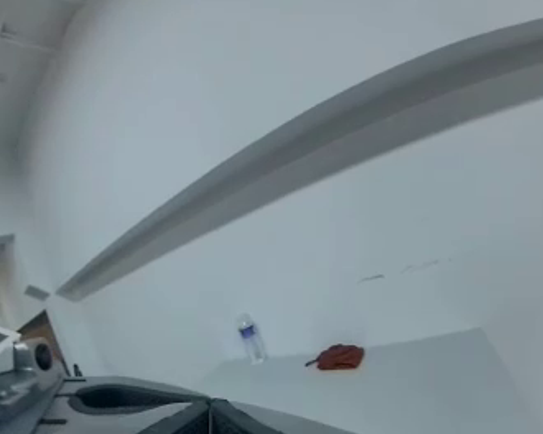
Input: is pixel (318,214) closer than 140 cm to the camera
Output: yes
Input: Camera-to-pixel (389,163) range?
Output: about 70.6 cm
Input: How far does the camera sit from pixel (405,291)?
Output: about 68.9 cm
